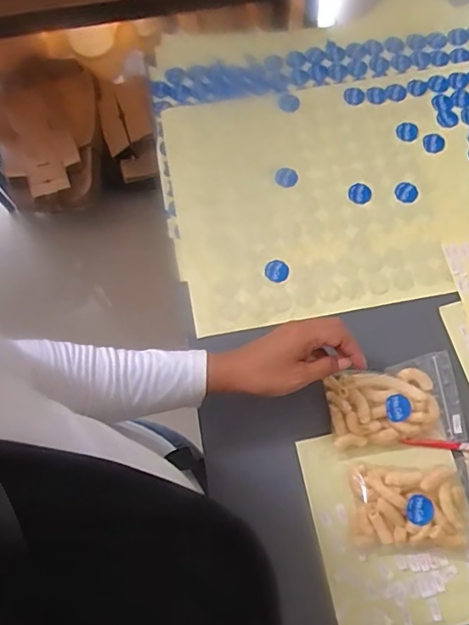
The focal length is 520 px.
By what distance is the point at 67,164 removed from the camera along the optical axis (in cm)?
137.8

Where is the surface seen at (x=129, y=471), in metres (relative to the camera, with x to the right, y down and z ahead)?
(-0.056, 0.086, 0.282)

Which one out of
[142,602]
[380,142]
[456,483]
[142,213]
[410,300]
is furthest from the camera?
[142,213]

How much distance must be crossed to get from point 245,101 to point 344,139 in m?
0.141

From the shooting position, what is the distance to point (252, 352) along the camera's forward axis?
1.604ft

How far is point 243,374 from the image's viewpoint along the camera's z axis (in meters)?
0.487

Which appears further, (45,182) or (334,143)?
(45,182)

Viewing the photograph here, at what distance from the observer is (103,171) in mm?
1457

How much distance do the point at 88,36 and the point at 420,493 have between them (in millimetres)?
1388

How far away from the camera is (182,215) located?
655 mm

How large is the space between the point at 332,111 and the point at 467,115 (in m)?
0.178

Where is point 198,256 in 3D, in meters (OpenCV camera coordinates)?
(-0.043, -0.068, 0.639)

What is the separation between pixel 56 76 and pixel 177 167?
91.5 centimetres

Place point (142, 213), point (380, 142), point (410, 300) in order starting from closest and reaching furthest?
point (410, 300) → point (380, 142) → point (142, 213)

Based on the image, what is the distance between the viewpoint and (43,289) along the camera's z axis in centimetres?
183.9

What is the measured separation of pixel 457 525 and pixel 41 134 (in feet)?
4.311

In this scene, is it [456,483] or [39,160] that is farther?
[39,160]

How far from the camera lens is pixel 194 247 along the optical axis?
0.642 m

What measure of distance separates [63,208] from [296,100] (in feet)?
2.788

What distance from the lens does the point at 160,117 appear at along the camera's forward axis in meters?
0.691

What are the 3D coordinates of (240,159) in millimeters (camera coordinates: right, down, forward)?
(7, -193, 666)

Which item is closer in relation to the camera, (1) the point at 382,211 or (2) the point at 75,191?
(1) the point at 382,211

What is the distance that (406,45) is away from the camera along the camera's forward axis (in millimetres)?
715
